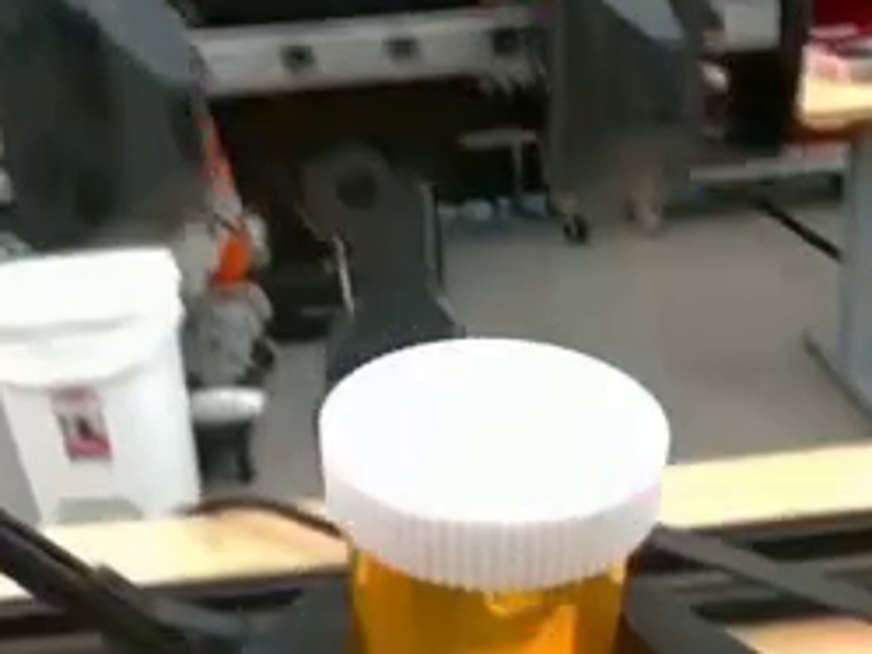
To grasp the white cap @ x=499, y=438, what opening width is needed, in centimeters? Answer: 2.5 cm or so.
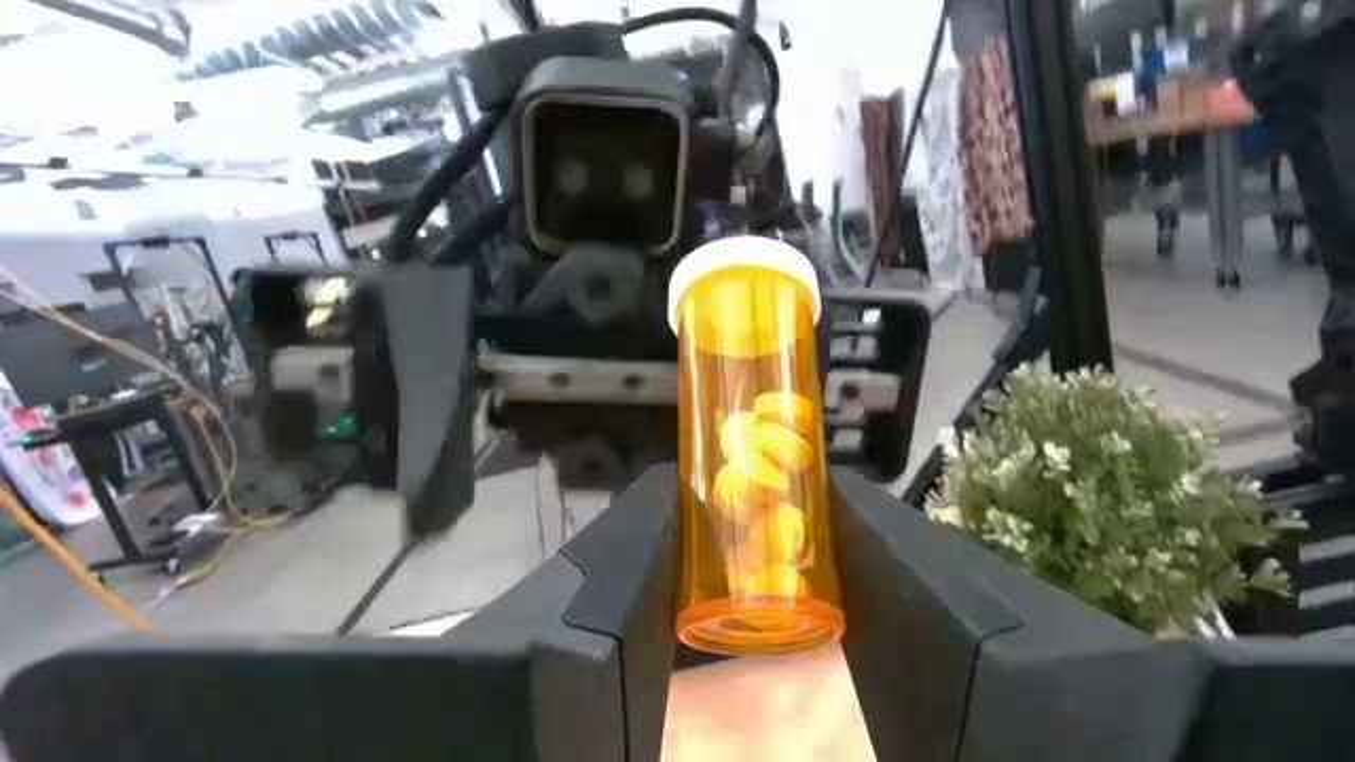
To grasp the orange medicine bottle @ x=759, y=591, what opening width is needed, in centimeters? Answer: 2.1 cm or so.
